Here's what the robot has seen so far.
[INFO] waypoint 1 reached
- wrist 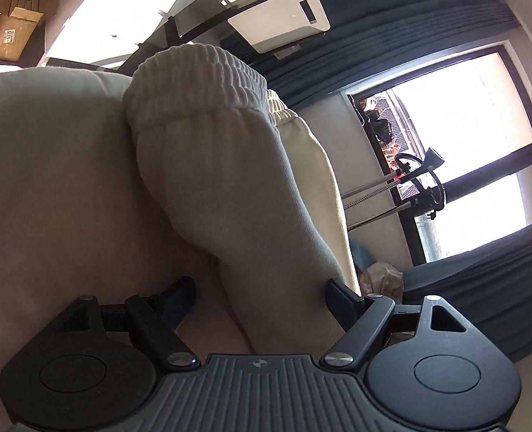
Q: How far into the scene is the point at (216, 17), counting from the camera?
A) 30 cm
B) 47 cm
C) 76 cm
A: C
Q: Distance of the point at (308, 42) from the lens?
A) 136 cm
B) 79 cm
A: A
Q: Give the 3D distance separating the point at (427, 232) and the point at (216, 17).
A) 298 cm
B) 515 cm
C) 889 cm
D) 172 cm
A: D
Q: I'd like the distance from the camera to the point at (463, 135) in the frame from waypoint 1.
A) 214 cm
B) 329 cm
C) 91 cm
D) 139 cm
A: D
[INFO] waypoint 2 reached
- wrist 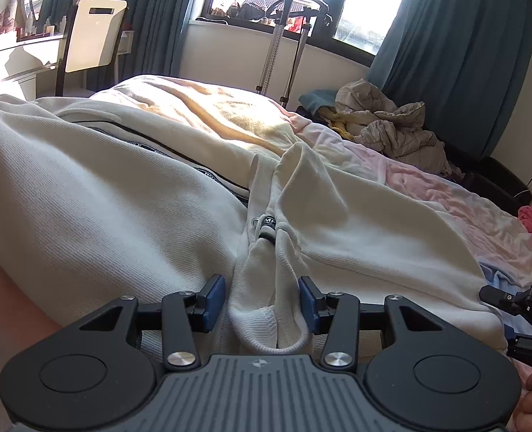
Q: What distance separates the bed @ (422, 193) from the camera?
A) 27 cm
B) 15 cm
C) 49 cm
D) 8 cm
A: C
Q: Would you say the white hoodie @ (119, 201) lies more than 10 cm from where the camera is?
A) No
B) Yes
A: B
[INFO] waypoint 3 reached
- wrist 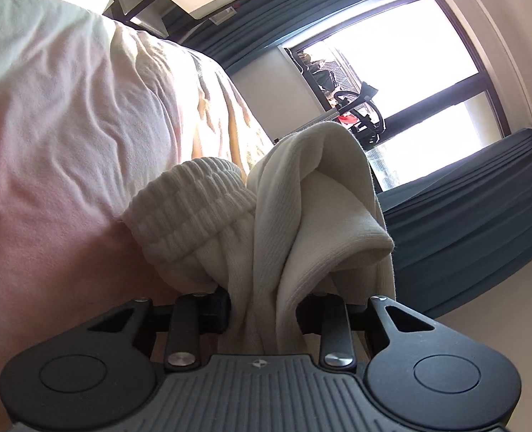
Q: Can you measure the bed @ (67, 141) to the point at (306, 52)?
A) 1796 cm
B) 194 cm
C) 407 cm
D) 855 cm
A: B
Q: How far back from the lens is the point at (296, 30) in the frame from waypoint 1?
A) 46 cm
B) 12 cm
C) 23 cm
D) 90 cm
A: D
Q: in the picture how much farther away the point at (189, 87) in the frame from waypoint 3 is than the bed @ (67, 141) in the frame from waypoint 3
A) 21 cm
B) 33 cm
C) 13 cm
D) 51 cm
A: A
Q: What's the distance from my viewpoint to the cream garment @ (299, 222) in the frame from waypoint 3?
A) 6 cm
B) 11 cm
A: B
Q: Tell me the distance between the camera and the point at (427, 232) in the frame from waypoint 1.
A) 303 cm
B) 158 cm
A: B
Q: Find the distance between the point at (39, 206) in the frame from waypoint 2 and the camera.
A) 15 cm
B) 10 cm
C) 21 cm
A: B
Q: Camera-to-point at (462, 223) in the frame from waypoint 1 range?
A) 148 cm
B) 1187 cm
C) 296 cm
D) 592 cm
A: A
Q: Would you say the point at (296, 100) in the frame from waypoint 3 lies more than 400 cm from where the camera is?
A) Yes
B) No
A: B
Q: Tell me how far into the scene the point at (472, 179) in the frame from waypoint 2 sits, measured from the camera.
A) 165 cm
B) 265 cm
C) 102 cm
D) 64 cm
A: C
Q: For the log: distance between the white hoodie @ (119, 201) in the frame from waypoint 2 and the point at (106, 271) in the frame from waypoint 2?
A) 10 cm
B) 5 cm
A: B
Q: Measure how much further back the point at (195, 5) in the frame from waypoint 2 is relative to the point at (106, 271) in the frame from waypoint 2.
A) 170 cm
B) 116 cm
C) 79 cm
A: B
